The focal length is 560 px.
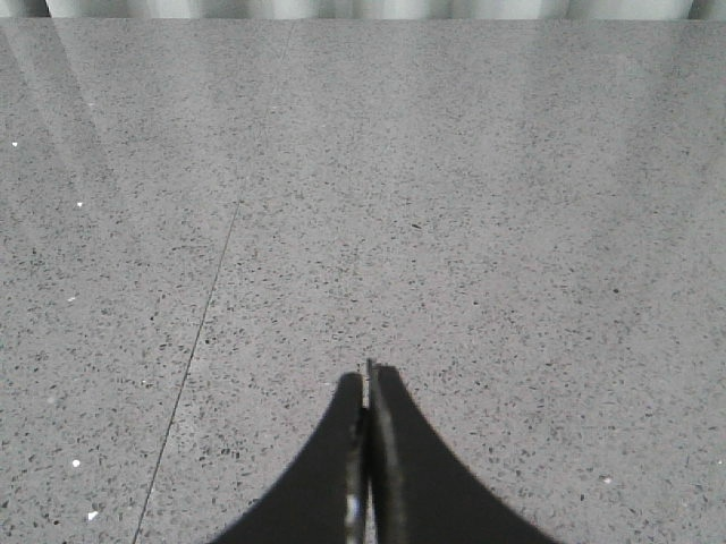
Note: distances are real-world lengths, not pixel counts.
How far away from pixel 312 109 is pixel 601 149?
0.24 metres

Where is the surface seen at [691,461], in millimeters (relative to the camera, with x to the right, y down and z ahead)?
(149, 91, 253)

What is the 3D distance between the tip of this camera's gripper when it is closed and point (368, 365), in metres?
0.17

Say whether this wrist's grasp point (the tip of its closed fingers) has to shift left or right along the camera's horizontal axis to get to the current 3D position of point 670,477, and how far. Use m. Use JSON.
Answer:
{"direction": "right", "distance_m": 0.134}

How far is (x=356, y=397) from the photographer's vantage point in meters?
0.10

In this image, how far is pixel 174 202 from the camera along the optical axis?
39.3 centimetres

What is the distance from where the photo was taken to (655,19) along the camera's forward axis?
2.070 ft

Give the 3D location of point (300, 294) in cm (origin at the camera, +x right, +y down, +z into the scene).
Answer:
(-3.5, 2.1, 32.8)

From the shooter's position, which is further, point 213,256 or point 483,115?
point 483,115

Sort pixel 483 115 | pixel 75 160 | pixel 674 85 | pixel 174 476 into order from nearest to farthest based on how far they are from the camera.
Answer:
1. pixel 174 476
2. pixel 75 160
3. pixel 483 115
4. pixel 674 85

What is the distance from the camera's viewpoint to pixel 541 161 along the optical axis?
1.402 ft

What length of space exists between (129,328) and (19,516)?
10.3 cm

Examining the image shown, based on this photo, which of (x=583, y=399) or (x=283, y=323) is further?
(x=283, y=323)

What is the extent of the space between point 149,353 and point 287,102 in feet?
0.92

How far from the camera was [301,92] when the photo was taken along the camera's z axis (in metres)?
0.51

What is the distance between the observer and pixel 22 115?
484mm

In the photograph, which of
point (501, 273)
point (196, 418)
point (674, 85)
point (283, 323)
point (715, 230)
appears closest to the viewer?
point (196, 418)

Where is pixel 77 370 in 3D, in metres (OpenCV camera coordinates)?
(-0.145, 0.057, 0.291)

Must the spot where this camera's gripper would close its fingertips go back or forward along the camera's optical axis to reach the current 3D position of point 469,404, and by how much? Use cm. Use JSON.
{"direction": "forward", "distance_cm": 15.8}

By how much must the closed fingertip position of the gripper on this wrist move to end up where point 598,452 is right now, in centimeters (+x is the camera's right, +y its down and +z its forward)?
(10.6, 5.6, 14.0)

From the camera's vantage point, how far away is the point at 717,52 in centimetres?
56.7

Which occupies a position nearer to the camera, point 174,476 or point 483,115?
point 174,476

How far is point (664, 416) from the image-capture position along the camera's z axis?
27.0cm

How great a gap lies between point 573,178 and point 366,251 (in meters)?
0.17

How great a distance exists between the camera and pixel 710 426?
0.27m

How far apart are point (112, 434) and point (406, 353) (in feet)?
0.49

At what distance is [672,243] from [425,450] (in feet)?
1.11
